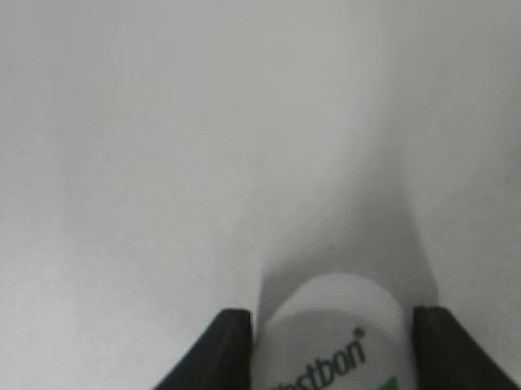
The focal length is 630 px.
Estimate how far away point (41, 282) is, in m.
0.128
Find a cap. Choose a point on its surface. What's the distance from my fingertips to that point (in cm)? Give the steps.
Where the fingertips would meet: at (334, 354), depth: about 12.1 cm
Cap: at (333, 370), depth: about 10.8 cm
Forward = object depth - fingertip depth = 10.8 - 12.1 = -1.3 cm
Right of the fingertips: about 0.0 cm
Down from the fingertips: about 0.0 cm
Straight-line distance = sqrt(forward^2 + right^2 + down^2) = sqrt((-1.3)^2 + 0.0^2 + 0.0^2) = 1.3 cm
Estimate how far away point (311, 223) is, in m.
0.116
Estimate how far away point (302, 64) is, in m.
0.108
